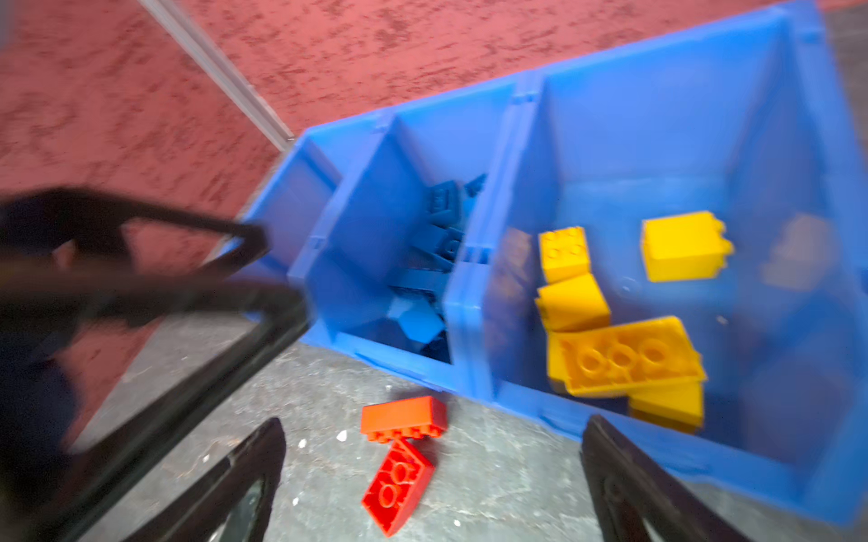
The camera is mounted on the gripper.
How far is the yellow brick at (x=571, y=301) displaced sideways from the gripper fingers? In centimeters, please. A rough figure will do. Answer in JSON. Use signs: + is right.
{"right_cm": 10}
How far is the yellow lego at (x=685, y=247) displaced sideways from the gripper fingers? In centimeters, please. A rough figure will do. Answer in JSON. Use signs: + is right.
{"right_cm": 17}
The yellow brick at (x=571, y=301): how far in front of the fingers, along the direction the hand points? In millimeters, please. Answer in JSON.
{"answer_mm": 123}
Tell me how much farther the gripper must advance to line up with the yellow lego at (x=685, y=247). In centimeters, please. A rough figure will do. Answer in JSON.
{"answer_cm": 13}
